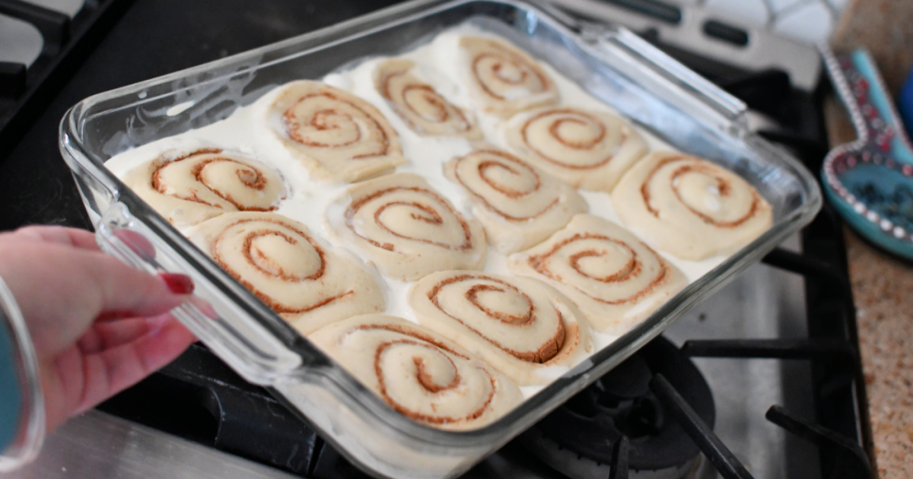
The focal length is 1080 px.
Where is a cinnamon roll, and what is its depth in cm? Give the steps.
Position in the image: (419, 371)
Opposite edges: (320, 329), (508, 410)
Size in pixels = √((508 - 320)² + (410 - 329)²) = 205 px
True size ≈ 9.2 cm
Distance = focal length × true size / size in pixels = 1080 × 9.2 / 205 = 48.5 cm
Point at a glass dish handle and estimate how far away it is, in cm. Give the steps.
Position in the image: (195, 312)
Opposite edges: (101, 217), (282, 375)
Size in pixels = √((282 - 101)² + (375 - 217)²) = 240 px
True size ≈ 10.2 cm
Distance = focal length × true size / size in pixels = 1080 × 10.2 / 240 = 45.9 cm
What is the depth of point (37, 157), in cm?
58.6
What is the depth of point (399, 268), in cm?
55.0
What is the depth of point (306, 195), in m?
0.574
